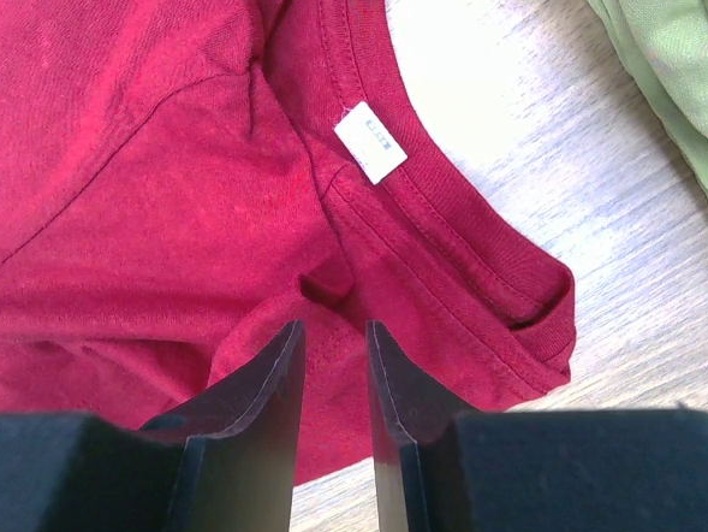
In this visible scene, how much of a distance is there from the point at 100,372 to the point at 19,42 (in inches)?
5.10

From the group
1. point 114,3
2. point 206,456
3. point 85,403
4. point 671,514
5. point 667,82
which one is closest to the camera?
point 671,514

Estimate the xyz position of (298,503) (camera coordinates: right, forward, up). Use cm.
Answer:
(-2.6, 22.1, -11.2)

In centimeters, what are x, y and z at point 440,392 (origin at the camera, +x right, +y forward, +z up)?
(1.6, 8.8, -2.4)

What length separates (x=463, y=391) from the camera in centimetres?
18.5

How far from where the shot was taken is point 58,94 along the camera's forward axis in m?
0.171

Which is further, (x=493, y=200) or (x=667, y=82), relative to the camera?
(x=493, y=200)

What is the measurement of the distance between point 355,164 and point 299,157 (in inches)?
0.81

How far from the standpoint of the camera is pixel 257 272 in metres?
0.185

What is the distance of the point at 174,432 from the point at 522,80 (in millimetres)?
164

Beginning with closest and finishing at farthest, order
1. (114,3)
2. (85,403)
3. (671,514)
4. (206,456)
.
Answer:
(671,514) → (206,456) → (114,3) → (85,403)

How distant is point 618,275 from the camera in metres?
0.182

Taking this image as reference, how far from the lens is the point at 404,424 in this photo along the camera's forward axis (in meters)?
0.071

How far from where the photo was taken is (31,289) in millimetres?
194

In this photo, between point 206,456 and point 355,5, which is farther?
point 355,5

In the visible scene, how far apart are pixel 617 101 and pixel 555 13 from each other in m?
0.038

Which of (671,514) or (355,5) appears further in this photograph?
(355,5)

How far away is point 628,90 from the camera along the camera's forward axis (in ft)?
0.553

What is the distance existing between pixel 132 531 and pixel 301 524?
0.672 feet

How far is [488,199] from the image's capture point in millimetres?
182

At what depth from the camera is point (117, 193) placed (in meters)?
0.182

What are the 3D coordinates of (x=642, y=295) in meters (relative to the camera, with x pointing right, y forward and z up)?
(0.112, 0.182, -0.012)

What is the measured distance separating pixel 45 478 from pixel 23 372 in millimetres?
215
